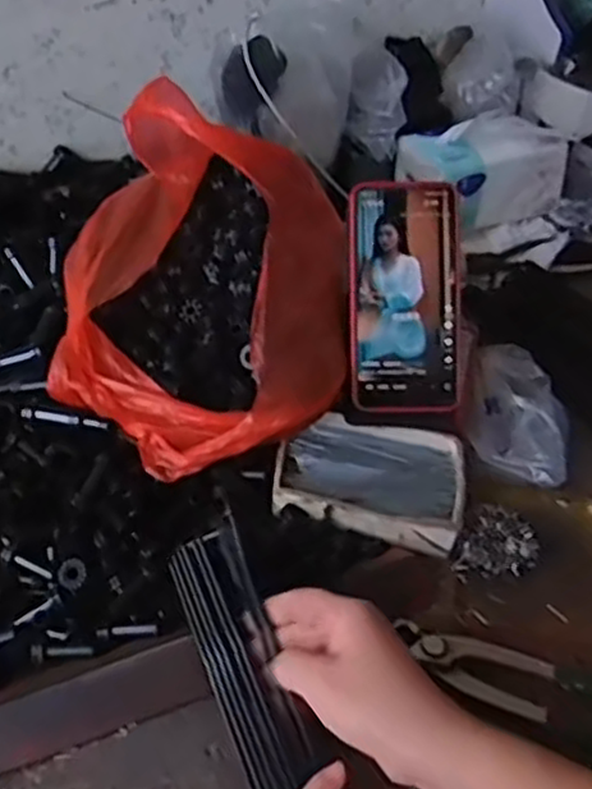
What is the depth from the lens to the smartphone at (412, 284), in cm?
57.1
